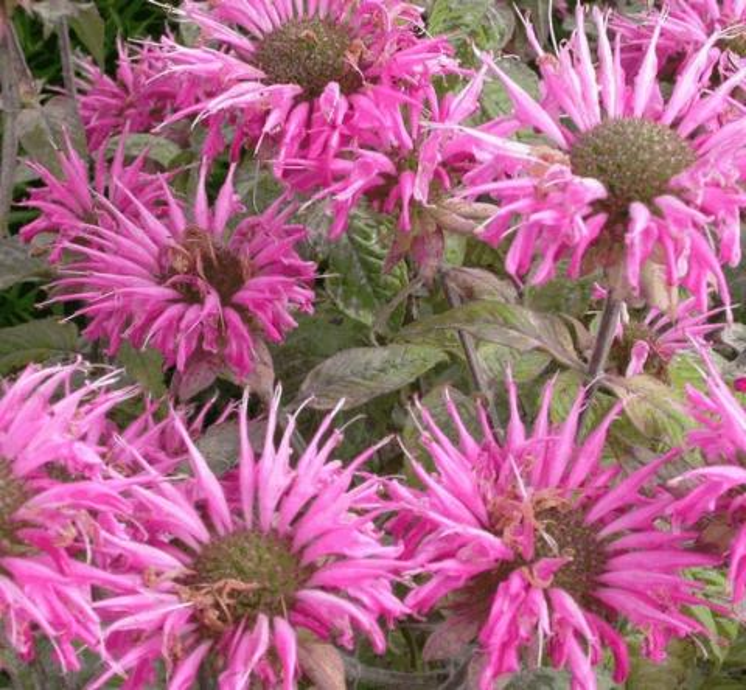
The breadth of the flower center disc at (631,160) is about 2.4 cm.
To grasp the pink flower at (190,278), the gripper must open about 5.5 cm.
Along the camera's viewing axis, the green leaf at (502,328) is 36.5 cm out.
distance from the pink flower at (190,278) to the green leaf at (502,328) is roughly 7.4 cm
